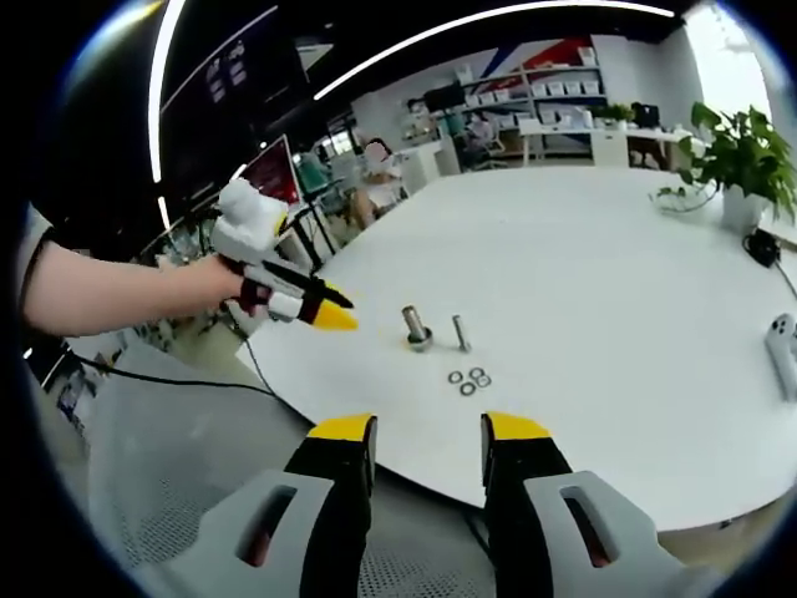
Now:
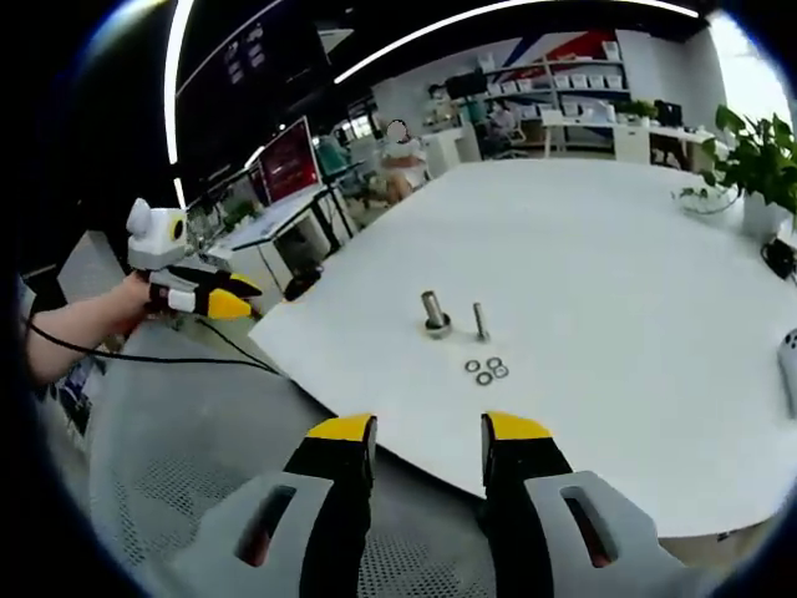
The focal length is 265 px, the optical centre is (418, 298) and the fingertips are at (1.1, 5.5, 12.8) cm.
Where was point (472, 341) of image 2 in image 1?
[454, 353]
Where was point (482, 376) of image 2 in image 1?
[465, 386]
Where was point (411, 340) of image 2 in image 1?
[394, 355]
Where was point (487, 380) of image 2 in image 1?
[470, 390]
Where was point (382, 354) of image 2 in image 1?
[367, 369]
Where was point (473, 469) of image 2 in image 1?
[466, 477]
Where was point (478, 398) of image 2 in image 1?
[463, 408]
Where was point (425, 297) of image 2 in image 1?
[405, 311]
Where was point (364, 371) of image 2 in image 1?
[350, 387]
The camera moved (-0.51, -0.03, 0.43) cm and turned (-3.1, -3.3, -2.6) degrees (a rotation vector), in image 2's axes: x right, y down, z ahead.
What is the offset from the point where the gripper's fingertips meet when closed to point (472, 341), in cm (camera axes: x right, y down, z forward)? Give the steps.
Match in image 1: (454, 353)
Lens distortion: small
With the camera's turn undone = (454, 353) rotated by (3.1, 3.3, 2.6) degrees = (467, 341)
Parallax in x = 467 - 472 = -5 px, too small to triangulate
Depth ~ 33.7 cm
Right of the camera ~ 7.1 cm
Down from the camera ~ 5.7 cm
From the fingertips = (right, down, depth) - fingertips = (7.1, 5.7, 33.7) - (1.1, 5.5, 12.8) = (6.0, 0.2, 20.9) cm
Between the fingers? no
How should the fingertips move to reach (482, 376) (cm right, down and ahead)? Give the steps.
Match in image 1: (465, 386)
Lens distortion: small
With the camera's turn undone = (465, 386) rotated by (3.1, 3.3, 2.6) degrees = (476, 374)
Parallax in x = 476 - 482 = -6 px, too small to triangulate
Depth ~ 29.3 cm
Right of the camera ~ 7.5 cm
Down from the camera ~ 9.1 cm
From the fingertips = (right, down, depth) - fingertips = (7.5, 9.1, 29.3) - (1.1, 5.5, 12.8) = (6.4, 3.6, 16.5) cm
Between the fingers? no
